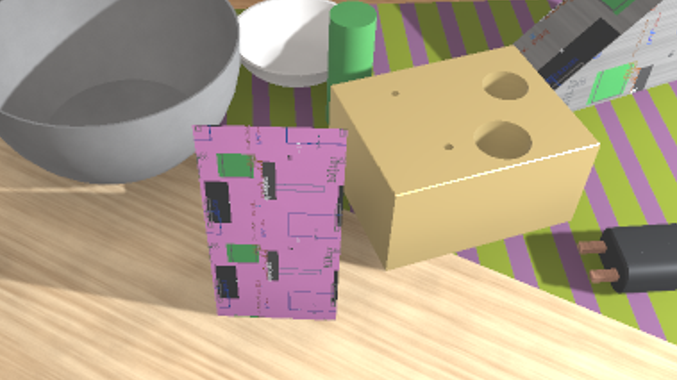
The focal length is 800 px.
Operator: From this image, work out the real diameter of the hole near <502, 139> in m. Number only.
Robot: 0.034
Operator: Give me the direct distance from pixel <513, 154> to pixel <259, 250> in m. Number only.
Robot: 0.179
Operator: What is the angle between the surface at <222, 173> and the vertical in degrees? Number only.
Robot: 0
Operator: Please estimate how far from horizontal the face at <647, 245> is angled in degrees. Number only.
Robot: 0
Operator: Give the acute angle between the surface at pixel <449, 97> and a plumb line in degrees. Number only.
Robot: 90
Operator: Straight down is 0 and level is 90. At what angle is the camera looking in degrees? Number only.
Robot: 44
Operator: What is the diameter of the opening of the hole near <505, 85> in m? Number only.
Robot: 0.029
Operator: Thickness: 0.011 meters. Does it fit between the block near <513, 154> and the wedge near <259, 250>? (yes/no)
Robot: no
